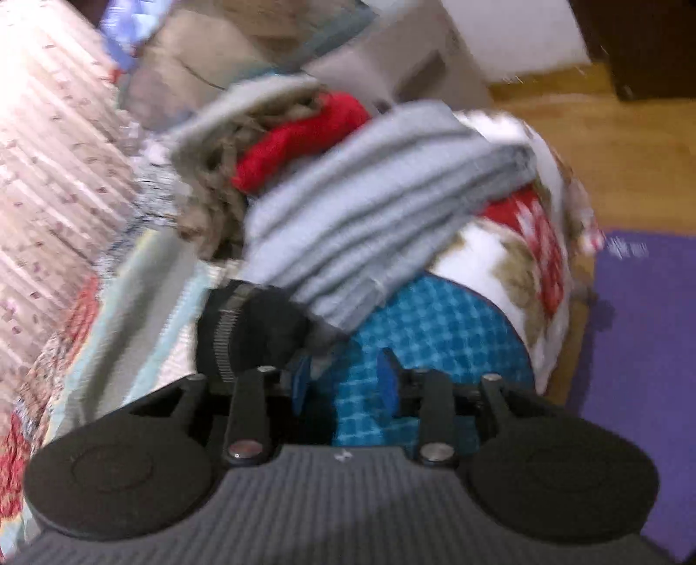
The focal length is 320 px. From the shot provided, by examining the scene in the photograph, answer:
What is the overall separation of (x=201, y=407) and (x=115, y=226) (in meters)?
1.41

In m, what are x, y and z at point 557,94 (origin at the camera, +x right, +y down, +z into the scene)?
(0.929, -0.809, 1.011)

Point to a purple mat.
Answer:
[644,326]

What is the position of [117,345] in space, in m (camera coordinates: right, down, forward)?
(-0.477, 0.140, 0.537)

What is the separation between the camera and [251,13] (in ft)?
1.29

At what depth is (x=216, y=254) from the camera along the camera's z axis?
0.41m

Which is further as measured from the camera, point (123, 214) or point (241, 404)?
point (123, 214)

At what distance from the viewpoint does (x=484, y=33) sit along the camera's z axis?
3.206ft

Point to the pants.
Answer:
(248, 330)

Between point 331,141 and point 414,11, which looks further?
point 414,11

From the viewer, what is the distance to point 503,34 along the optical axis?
93.1cm

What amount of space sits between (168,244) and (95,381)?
13.75 inches

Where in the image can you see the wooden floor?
[609,144]

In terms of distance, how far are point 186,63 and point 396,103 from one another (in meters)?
0.49

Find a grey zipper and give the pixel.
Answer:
(224, 343)

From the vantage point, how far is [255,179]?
310 mm

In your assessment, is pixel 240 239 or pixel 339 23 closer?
pixel 240 239

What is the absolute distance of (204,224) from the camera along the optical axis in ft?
1.23

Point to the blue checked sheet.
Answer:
(435, 330)

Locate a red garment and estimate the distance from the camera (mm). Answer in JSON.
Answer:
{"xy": [305, 135], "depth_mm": 297}

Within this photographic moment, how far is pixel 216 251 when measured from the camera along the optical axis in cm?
40.0

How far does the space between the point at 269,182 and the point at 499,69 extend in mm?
1396

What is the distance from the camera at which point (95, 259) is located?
104.6 centimetres
